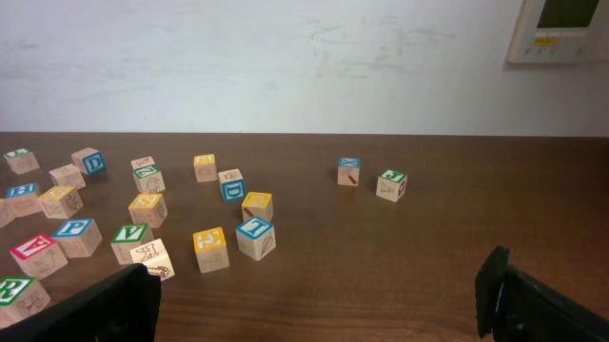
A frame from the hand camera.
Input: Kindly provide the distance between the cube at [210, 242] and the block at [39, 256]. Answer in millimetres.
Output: 172 millimetres.
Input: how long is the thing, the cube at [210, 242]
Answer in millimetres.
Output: 41 millimetres.
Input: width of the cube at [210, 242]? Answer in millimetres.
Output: 29 millimetres.
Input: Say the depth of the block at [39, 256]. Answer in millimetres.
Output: 307 millimetres.
